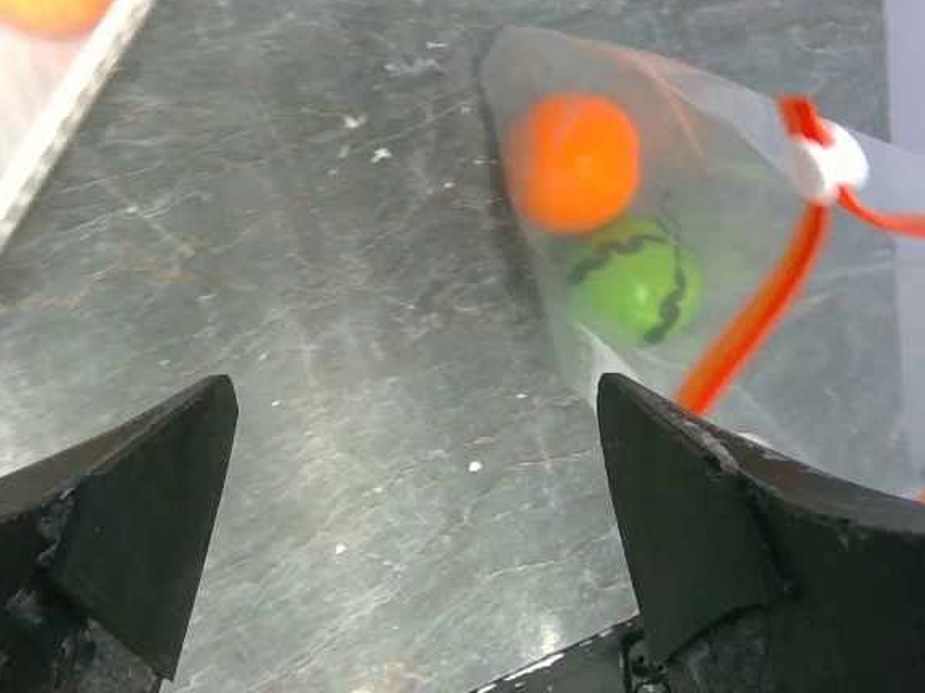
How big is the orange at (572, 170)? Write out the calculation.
Actual size: about 9.3 cm
Opposite edges: (572, 93), (572, 232)
Size in the image = 232 - 93 = 139 px
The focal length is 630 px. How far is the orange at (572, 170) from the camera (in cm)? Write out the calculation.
Distance = focal length * actual size / size in the image = 630 * 9.3 / 139 = 42.2 cm
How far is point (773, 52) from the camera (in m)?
0.49
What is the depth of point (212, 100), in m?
0.33
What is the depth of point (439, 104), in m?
0.38
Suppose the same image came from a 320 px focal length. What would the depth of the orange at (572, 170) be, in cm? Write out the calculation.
Distance = focal length * actual size / size in the image = 320 * 9.3 / 139 = 21.4 cm
